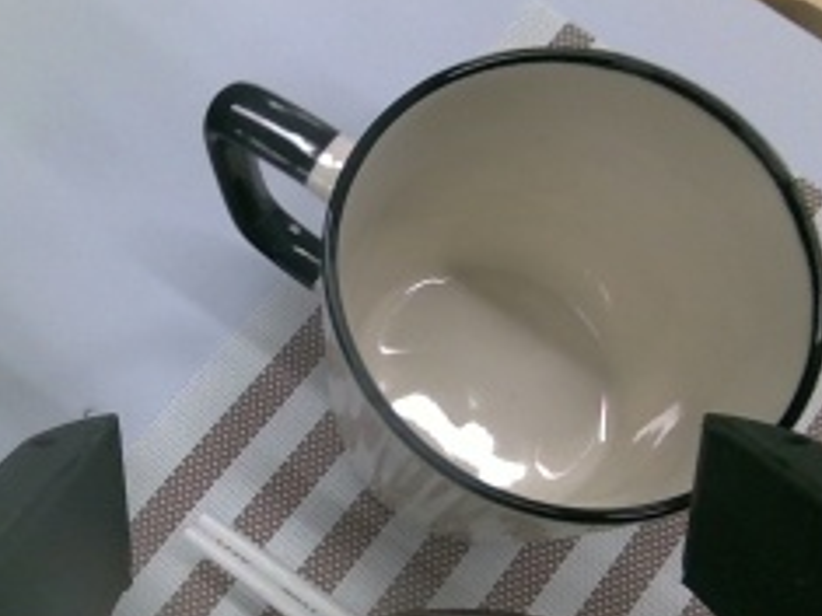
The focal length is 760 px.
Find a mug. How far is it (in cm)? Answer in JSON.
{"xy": [561, 267], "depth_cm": 21.5}
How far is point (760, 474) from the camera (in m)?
0.081
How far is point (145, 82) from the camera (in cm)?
25.0
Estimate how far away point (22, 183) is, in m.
0.242
